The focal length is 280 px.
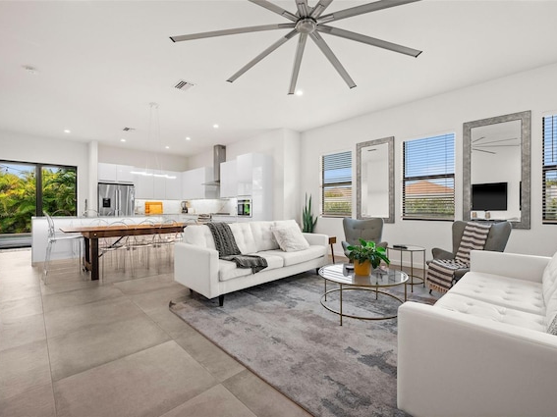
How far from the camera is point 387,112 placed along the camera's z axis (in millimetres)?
5140

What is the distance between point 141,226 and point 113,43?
2.56 m

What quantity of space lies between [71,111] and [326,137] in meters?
5.01

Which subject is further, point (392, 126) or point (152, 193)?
point (152, 193)

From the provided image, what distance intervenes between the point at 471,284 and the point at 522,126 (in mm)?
2890

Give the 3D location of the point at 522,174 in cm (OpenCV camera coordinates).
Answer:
(336, -47, 374)

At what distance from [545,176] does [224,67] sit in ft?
14.7

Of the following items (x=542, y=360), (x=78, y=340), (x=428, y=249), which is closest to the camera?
(x=542, y=360)

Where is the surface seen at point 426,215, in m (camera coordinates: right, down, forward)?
(2.55, 0.12, 4.71)

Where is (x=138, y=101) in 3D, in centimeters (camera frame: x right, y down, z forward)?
(-239, -183, 486)

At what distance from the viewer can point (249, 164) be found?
6.64 meters

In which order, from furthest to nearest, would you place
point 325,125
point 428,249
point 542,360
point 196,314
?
point 325,125 > point 428,249 > point 196,314 > point 542,360

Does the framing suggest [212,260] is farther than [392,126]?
No

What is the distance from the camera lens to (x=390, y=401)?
1.50 m

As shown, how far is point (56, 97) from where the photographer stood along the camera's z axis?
15.4 feet

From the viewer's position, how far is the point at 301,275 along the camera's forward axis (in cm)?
421

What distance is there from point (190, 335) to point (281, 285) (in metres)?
1.58

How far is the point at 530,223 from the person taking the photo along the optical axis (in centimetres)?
368

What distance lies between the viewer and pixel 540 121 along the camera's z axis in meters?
3.59

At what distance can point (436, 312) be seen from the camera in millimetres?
1246

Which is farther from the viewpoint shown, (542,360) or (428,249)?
(428,249)

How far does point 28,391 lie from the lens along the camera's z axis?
166 cm

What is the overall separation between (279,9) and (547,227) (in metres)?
4.22
